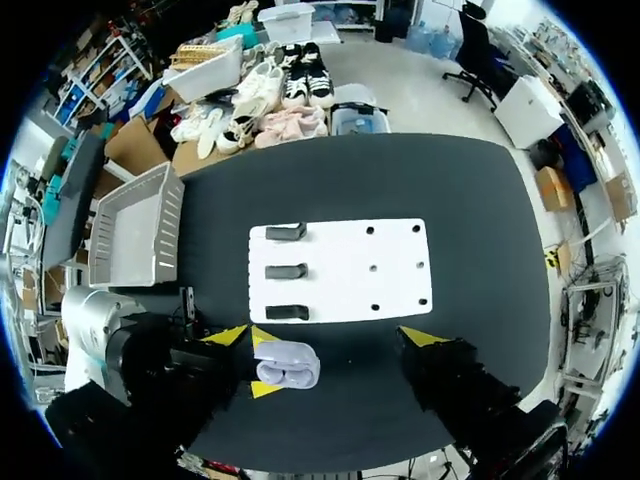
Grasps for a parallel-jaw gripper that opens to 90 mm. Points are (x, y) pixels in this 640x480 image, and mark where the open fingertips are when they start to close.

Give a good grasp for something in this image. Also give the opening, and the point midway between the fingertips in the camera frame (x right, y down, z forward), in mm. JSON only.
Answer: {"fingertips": [[288, 260], [290, 286]], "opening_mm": 41, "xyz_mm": [-55, 35, 323]}

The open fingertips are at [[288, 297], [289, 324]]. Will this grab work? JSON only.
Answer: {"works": true}

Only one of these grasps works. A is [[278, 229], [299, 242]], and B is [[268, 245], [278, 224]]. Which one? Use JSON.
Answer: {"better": "B", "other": "too_narrow"}

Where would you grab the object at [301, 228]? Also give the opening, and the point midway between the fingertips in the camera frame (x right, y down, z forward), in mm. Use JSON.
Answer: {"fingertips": [[288, 223], [289, 248]], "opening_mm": 42, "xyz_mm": [-57, -24, 334]}

